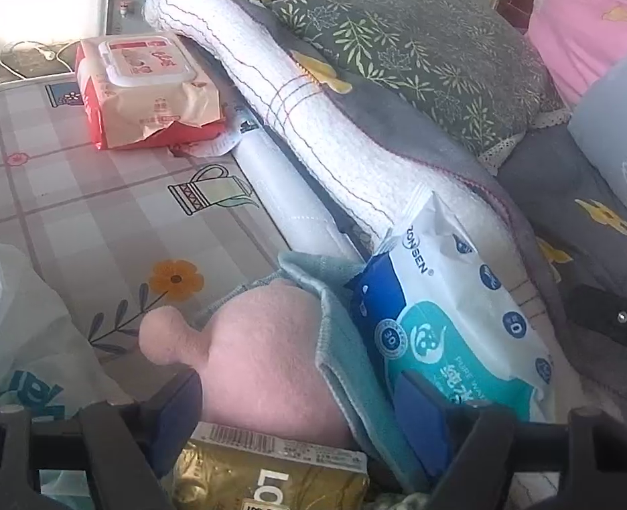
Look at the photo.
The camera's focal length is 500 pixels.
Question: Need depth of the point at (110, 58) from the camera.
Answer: 16.7 in

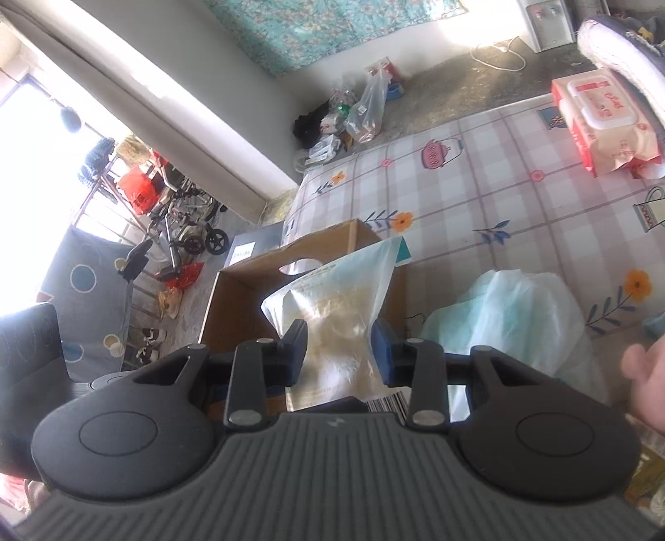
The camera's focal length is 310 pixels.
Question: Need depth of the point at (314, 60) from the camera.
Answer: 63.6 in

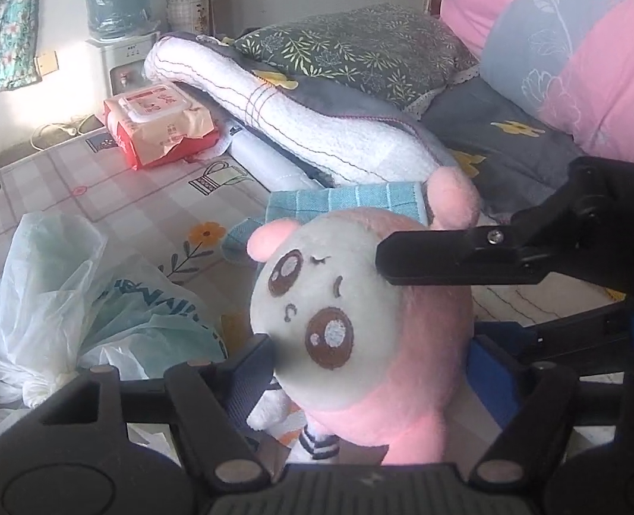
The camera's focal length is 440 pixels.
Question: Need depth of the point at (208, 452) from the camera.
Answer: 2.7 in

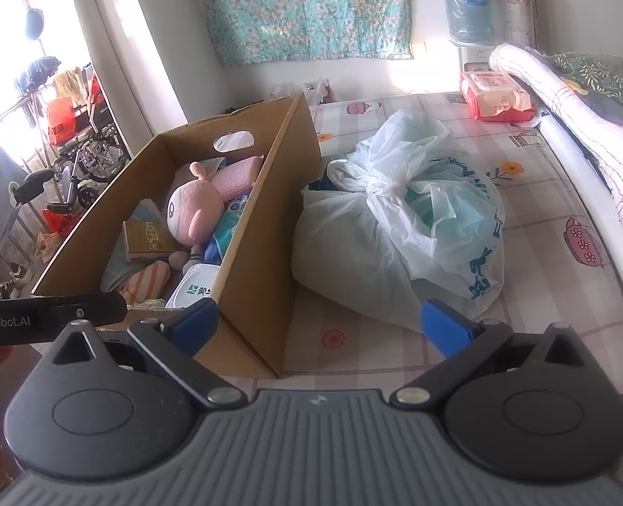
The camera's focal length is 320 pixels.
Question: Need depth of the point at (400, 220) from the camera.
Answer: 9.8 in

